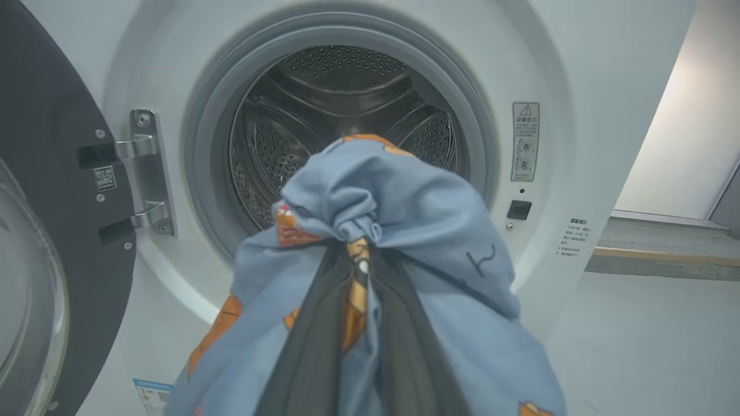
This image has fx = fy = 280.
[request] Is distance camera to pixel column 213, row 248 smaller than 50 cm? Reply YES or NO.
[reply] YES.
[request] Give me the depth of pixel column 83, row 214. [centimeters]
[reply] 22.2 cm.
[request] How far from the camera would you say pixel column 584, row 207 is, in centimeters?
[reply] 29.4 cm.
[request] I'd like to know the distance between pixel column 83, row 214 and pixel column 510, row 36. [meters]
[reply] 0.386 m.
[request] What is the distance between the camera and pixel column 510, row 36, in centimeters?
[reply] 24.4 cm.
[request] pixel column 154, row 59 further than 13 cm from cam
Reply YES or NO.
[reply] YES.
